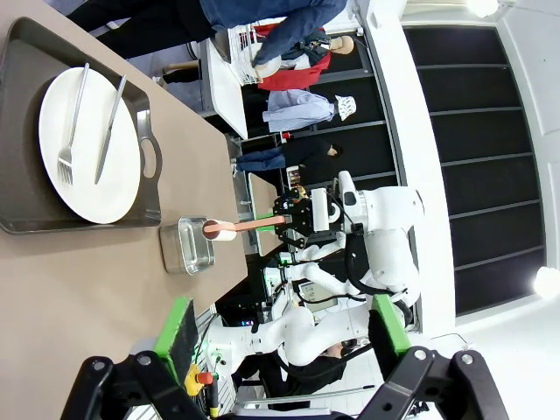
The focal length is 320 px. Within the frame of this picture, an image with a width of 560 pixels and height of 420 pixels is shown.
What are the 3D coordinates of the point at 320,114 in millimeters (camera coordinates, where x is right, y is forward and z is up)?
(372, 2742, 904)

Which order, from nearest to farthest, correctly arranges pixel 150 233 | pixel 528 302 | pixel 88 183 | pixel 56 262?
1. pixel 56 262
2. pixel 88 183
3. pixel 150 233
4. pixel 528 302

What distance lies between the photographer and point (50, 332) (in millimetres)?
304

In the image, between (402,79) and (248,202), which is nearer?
(248,202)

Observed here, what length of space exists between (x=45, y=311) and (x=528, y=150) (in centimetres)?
609.3

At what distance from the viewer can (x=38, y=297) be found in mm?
300

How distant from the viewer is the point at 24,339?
0.261m

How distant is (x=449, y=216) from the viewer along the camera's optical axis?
4.378m

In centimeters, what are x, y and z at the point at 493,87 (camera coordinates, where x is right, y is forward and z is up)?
(369.9, 430.9, 221.3)

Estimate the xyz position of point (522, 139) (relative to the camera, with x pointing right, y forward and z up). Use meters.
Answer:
(4.154, 4.187, 1.286)

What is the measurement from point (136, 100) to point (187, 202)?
1.035 ft

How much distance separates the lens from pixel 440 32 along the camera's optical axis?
446.4 cm

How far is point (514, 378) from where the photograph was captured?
93.49 inches

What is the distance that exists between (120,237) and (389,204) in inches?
20.25

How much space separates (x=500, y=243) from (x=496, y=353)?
1.945 m

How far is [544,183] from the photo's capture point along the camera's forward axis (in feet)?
12.939

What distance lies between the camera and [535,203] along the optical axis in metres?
4.117

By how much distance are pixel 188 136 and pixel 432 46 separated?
5330 mm

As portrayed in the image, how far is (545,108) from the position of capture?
354.5cm

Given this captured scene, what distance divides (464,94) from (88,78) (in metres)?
5.507

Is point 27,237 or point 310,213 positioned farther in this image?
point 310,213

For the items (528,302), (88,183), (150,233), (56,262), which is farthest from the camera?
(528,302)

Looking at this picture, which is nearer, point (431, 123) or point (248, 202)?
point (248, 202)
